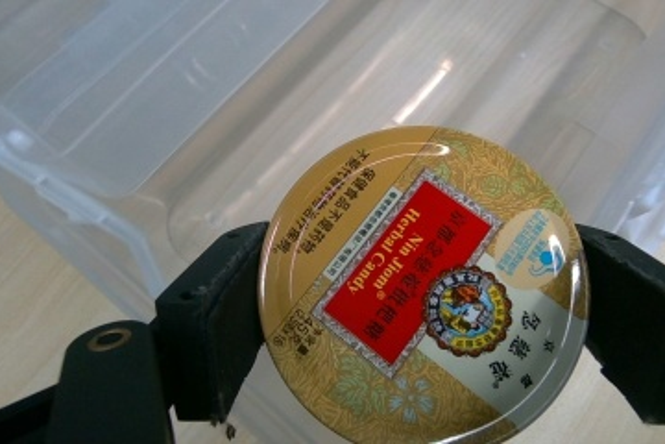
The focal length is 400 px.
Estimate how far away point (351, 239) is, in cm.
8.0
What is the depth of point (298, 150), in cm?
24.6
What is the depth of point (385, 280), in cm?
7.8
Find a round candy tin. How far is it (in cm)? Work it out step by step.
Location: (425, 272)
Endpoints: (261, 284), (586, 284)
Apparent size = 586 − 261 = 325 px
Actual size ≈ 6.4 cm
Distance from the camera = focal length × actual size / apparent size = 400 × 6.4 / 325 = 7.9 cm
